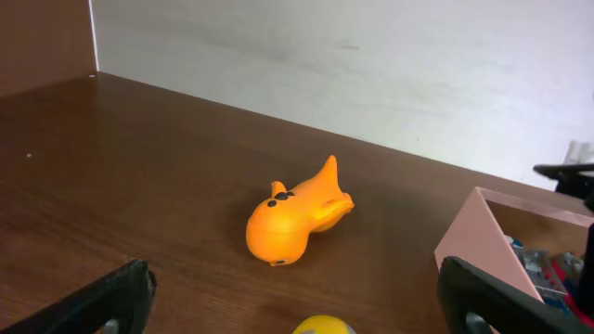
the orange toy at 302,211 less than 30 centimeters from the end effector fingertips
(Y/N)
Y.
